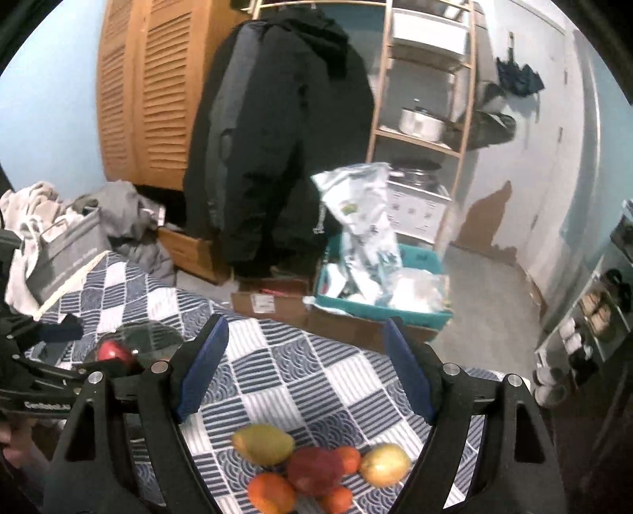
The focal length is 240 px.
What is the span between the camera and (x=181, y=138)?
68.2cm

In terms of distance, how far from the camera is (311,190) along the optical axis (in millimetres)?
615

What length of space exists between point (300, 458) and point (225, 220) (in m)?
0.589

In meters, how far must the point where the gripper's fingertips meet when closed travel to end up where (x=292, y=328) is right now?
0.324

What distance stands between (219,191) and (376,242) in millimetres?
451

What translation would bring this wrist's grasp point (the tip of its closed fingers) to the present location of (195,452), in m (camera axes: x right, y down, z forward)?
(-0.156, 0.238, 0.103)

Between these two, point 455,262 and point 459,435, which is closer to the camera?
point 459,435

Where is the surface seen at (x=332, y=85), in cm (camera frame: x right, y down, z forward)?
(7.7, -48.7, 57.3)

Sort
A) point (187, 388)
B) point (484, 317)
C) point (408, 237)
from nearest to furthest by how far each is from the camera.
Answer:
point (187, 388) < point (408, 237) < point (484, 317)

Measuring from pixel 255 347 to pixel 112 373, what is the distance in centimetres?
28.2

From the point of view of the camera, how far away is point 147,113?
658 mm

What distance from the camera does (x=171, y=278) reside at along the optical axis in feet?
3.272

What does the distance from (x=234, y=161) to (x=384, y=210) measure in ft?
1.380

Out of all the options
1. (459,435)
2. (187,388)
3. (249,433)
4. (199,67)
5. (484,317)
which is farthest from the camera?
(484,317)

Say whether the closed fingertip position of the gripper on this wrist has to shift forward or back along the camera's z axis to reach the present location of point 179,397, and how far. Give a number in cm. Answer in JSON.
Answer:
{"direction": "back", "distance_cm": 6.9}

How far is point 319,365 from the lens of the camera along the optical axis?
0.389 metres

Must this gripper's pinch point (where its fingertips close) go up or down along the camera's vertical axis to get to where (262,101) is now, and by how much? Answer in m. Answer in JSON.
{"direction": "up", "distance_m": 0.406}

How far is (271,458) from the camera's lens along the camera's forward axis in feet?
0.741

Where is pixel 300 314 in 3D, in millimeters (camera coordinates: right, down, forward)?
(-18, 202, 826)

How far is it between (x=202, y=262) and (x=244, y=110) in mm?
654

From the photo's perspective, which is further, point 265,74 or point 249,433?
point 265,74

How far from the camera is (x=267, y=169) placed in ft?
1.825

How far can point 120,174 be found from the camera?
0.868 metres

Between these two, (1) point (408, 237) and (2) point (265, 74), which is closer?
(2) point (265, 74)

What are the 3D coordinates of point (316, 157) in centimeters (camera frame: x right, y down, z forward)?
(2.7, -24.8, 58.0)

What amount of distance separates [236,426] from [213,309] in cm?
23.5

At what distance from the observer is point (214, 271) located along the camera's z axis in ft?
3.178
